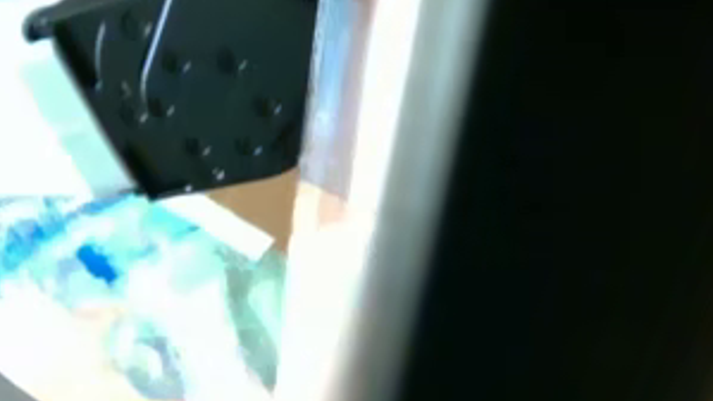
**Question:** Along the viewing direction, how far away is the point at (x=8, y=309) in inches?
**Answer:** About 41.1 inches

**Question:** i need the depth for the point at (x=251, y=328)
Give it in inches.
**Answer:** About 41.7 inches

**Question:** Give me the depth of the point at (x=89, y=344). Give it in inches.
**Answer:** About 41.9 inches

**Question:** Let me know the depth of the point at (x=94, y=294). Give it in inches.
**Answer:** About 40.8 inches

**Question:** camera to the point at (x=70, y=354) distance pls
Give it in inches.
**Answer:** About 42.2 inches

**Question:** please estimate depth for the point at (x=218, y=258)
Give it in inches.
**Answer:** About 40.1 inches

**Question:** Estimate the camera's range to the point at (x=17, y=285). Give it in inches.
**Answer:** About 40.7 inches

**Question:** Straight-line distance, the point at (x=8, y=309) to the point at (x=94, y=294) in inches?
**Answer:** About 4.8 inches

